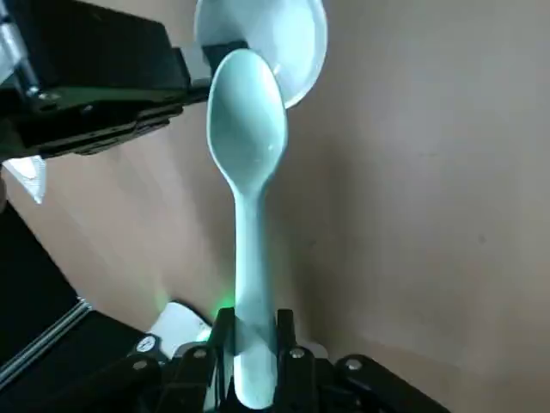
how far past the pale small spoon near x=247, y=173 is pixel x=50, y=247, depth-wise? around 86.0 cm
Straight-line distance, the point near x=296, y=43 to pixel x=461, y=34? around 12.9 cm
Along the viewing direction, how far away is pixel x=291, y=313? around 13.9 cm
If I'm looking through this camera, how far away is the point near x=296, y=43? around 23.5 cm
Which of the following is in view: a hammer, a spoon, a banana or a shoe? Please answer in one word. Spoon
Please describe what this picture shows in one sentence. A pale spoon is held upright in the black jaws of a gripper, with a round white object behind it, other black equipment at the left, and a plain brownish surface in the background.
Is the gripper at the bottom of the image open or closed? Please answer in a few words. Closed around an object
